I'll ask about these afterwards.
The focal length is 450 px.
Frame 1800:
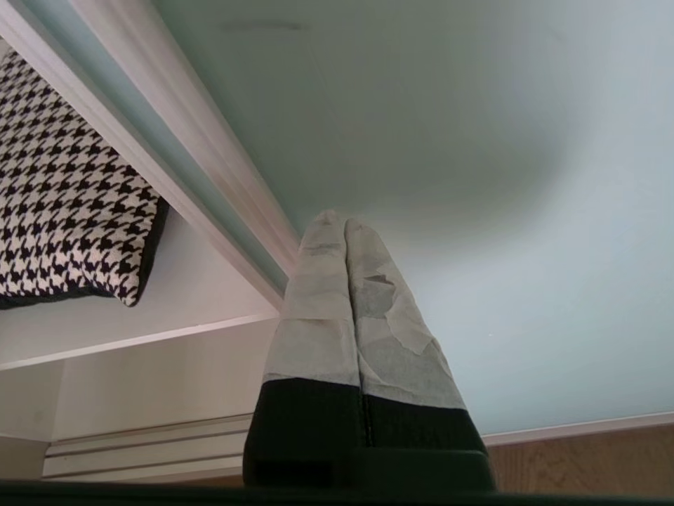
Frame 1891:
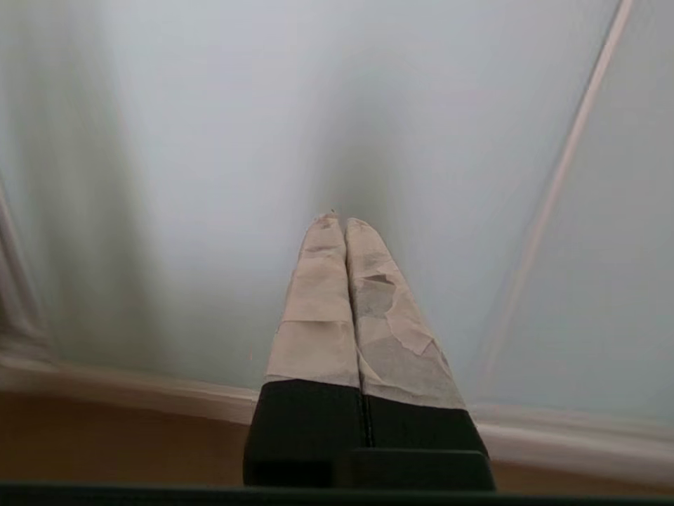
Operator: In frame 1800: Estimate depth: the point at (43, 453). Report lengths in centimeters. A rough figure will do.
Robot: 93 centimeters
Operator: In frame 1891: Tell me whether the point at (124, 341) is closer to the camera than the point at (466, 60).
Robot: no
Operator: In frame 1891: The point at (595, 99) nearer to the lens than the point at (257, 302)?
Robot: yes
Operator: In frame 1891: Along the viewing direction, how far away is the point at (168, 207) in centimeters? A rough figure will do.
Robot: 66 centimeters
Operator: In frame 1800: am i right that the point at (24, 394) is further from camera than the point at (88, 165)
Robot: yes
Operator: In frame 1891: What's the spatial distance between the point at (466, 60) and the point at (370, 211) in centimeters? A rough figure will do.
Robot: 22 centimeters
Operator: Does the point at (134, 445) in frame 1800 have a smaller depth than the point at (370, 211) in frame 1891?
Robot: no
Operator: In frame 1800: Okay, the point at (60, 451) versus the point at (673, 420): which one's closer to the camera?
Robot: the point at (673, 420)
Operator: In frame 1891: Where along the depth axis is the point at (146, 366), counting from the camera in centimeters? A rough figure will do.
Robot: 87 centimeters
